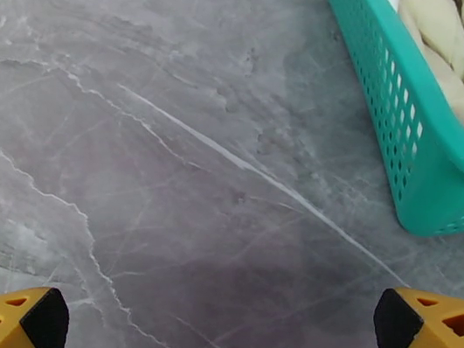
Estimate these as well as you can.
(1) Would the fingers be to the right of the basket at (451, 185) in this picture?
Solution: No
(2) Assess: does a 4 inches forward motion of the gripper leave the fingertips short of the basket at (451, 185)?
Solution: No
